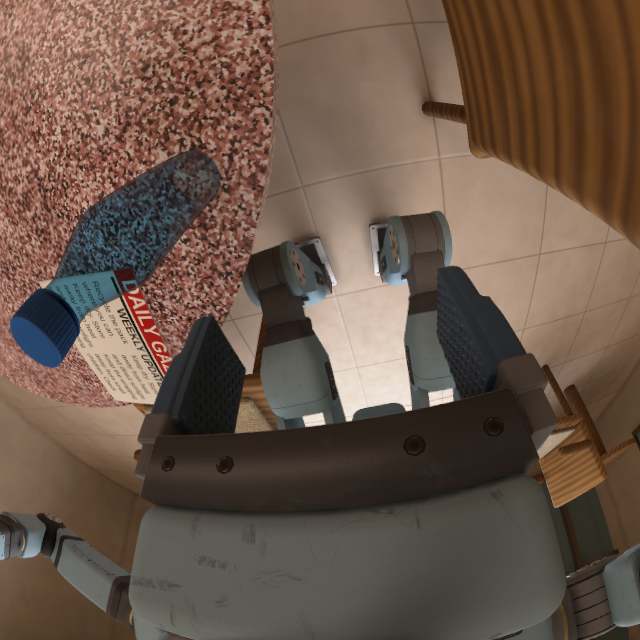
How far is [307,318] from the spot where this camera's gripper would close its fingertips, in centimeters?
67.9

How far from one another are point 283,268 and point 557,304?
158.9 centimetres

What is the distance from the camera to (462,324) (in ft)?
0.302

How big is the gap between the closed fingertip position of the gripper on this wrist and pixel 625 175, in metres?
0.308

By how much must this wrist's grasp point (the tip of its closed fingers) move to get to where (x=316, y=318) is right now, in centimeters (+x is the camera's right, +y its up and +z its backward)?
(-2.0, 0.9, -126.6)

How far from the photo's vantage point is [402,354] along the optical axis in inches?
61.86

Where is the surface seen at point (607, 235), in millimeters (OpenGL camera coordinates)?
(1507, 443, -1045)

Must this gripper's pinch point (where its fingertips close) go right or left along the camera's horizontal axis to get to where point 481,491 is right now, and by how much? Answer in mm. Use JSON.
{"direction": "right", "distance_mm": 27}

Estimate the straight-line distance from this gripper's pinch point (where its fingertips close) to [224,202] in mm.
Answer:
245

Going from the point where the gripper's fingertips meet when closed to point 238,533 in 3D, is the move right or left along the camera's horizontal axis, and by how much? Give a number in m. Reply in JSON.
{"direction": "left", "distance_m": 0.021}

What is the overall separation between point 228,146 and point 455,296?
0.906 ft

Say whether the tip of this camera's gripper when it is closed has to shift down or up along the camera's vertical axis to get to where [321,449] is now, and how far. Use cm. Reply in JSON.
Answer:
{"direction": "down", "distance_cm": 2.6}

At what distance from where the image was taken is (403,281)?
819 millimetres

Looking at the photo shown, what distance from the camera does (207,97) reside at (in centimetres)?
22.9

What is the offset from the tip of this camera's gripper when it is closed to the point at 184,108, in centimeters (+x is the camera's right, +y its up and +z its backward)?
(-14.1, 21.5, -10.2)

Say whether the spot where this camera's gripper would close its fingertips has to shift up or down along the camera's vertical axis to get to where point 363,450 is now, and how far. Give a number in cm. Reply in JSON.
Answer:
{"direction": "down", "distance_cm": 2.5}

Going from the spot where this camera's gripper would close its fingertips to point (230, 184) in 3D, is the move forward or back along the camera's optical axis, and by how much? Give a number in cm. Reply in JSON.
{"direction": "forward", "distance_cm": 16.2}

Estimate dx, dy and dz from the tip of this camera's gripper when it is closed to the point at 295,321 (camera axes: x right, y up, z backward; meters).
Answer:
(-0.056, -0.001, -0.511)

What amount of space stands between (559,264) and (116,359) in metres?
1.767

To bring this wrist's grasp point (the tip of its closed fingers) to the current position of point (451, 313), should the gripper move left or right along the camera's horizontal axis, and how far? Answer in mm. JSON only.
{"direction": "right", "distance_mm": 43}
